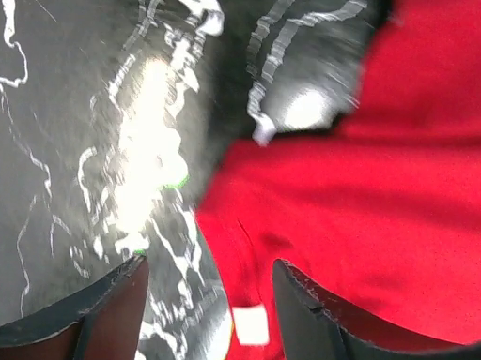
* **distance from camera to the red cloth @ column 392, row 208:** 0.21 m
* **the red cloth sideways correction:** 0.10 m right
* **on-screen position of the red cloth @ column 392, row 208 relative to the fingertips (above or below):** above
